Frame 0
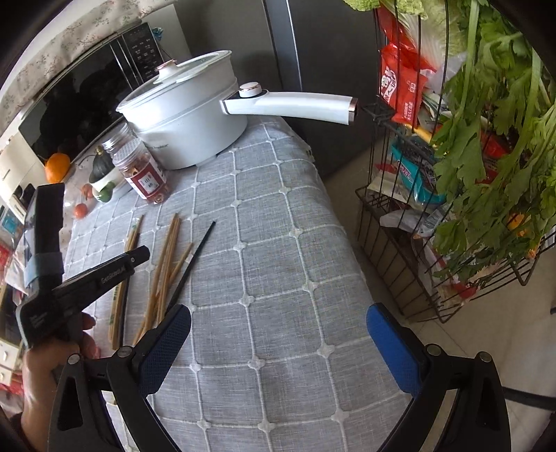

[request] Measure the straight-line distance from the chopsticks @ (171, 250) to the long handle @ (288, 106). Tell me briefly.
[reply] Estimated: 258 mm.
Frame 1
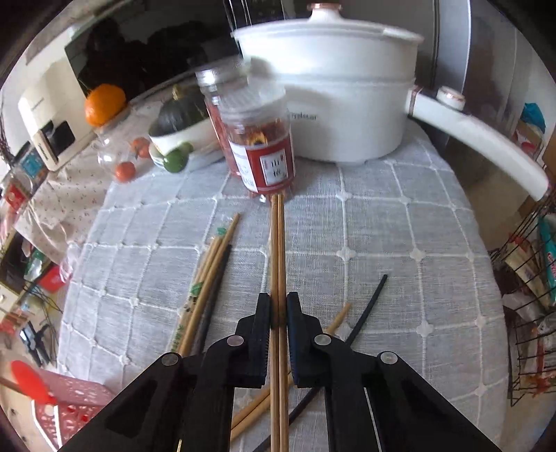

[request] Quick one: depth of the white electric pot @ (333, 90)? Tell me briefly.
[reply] 156 mm or so.
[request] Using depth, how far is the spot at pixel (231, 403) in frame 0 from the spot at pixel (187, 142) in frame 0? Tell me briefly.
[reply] 373 mm
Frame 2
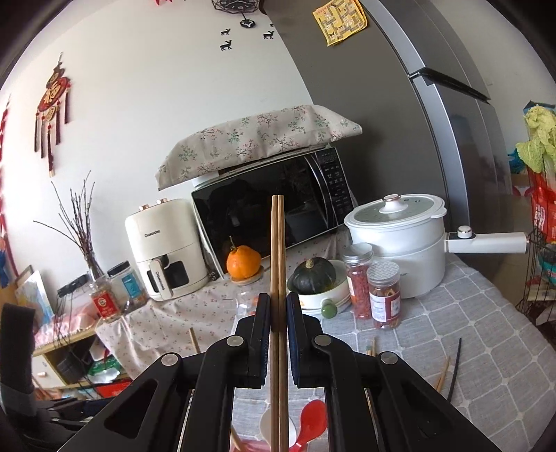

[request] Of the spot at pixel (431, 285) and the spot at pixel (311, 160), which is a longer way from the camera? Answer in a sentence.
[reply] I'd go with the spot at pixel (311, 160).
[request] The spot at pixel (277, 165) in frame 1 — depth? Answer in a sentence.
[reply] I'd say 183 mm.
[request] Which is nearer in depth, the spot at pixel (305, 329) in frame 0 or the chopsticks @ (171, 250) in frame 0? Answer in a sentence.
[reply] That's the spot at pixel (305, 329) in frame 0.
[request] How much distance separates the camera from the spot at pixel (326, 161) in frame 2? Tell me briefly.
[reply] Looks like 586 mm.
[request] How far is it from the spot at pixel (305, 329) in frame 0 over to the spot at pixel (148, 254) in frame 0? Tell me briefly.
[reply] Just about 198 mm.
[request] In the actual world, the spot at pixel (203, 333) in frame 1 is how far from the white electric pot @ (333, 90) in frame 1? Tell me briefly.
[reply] Close to 247 mm.
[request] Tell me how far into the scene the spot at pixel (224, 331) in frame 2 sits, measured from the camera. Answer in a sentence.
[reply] The spot at pixel (224, 331) in frame 2 sits about 620 mm away.
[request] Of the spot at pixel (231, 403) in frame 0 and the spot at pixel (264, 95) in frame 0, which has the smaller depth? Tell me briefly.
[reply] the spot at pixel (231, 403) in frame 0
